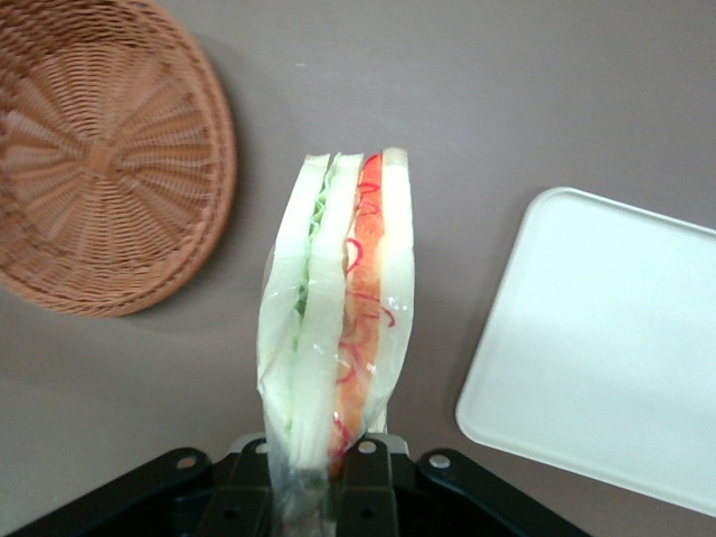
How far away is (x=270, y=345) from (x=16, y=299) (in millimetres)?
491

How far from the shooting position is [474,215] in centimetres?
41.5

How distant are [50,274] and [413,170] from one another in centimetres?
36.8

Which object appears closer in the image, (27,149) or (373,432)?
(373,432)

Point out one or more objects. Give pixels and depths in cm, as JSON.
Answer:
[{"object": "cream-white tray", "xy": [604, 347], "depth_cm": 42.0}, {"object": "reddish-brown basket", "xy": [95, 157], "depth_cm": 41.8}, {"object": "sandwich", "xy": [336, 336], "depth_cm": 12.7}]

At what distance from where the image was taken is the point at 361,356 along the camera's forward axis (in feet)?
0.414

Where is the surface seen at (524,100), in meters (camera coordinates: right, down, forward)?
(0.149, -0.159, 0.394)

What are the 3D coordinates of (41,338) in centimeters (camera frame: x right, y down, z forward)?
(-35.1, 7.1, 47.4)

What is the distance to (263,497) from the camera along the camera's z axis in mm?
90

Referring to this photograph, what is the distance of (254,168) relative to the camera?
16.66 inches

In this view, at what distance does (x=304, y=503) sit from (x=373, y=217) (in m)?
0.095

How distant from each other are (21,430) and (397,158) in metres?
0.558

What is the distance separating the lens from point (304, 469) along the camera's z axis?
10.8 centimetres

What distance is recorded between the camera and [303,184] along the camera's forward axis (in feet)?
0.569

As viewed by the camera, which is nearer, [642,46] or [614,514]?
[642,46]

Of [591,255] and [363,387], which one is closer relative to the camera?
[363,387]

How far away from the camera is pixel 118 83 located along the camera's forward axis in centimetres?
40.5

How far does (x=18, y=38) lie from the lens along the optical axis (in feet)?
1.293
